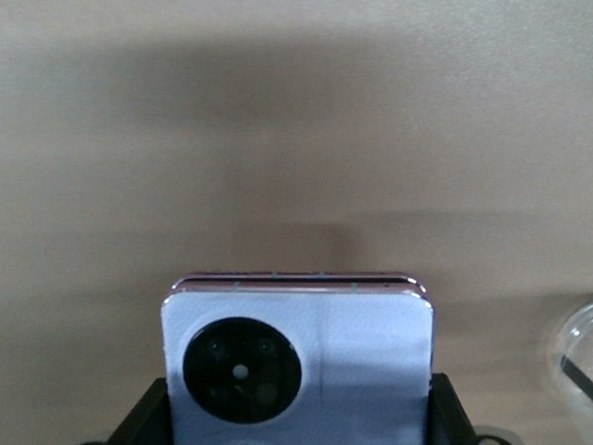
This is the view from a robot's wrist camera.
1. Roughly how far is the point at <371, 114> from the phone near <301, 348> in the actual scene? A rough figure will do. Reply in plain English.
I get 9 cm.
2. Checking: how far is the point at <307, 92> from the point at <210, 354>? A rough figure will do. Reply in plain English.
About 10 cm.
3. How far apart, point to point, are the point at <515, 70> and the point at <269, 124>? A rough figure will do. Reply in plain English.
About 9 cm.
